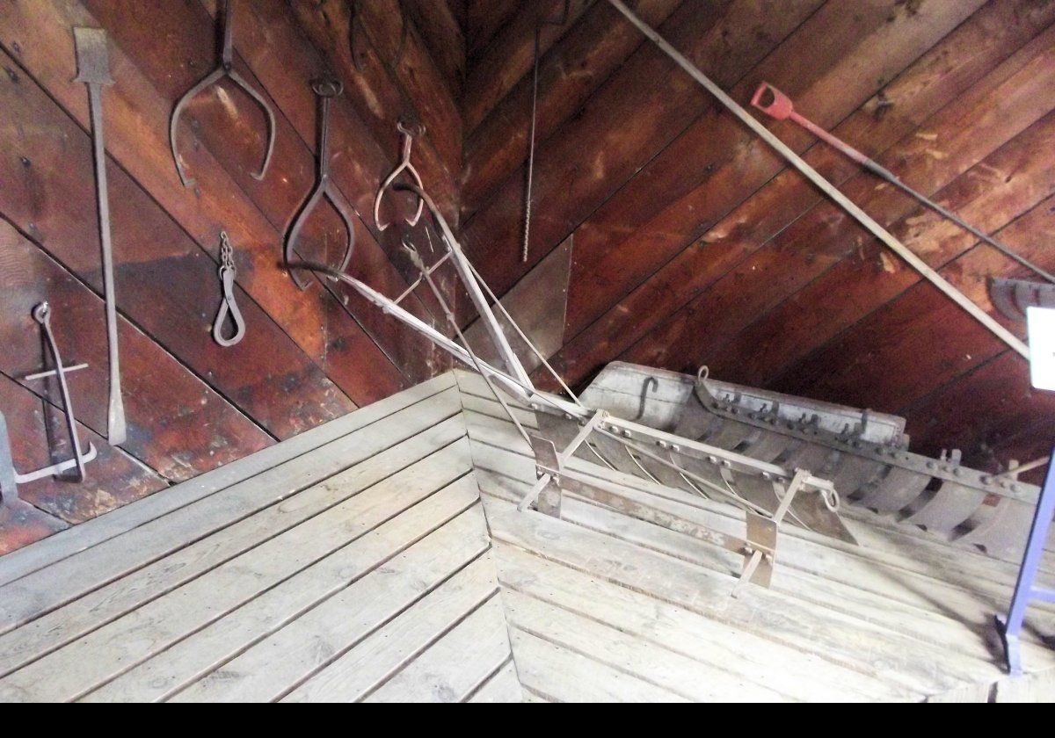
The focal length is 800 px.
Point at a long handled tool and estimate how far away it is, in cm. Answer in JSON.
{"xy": [95, 83], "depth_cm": 259.8}
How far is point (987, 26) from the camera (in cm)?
295.6
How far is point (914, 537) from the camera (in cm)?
309.3
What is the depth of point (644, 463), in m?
3.412
